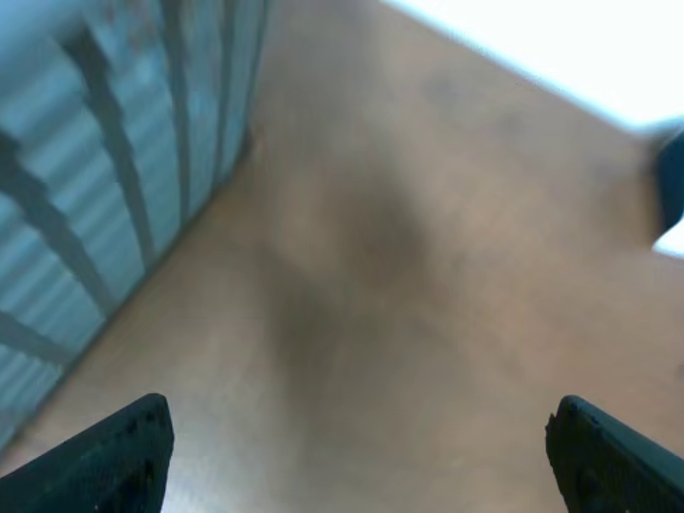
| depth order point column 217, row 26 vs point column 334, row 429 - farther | point column 334, row 429 |
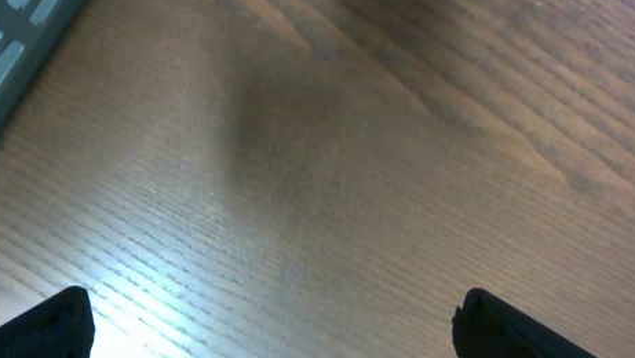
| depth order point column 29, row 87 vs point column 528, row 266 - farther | point column 528, row 266 |
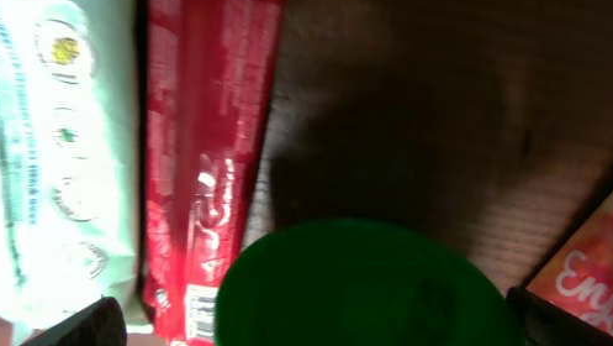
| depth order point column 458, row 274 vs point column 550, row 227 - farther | point column 550, row 227 |
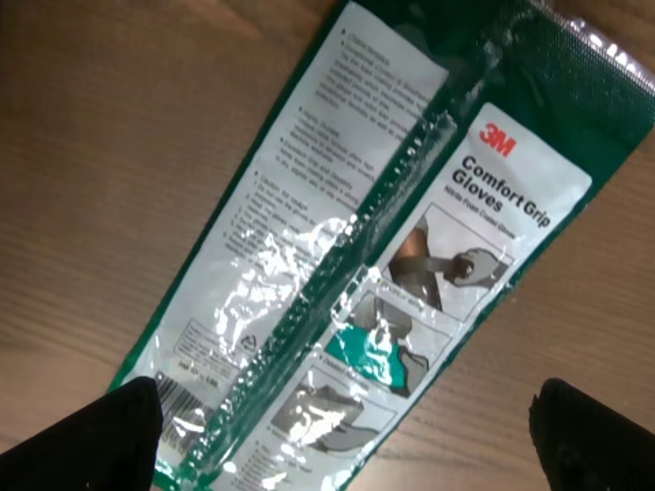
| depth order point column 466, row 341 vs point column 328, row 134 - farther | point column 466, row 341 |
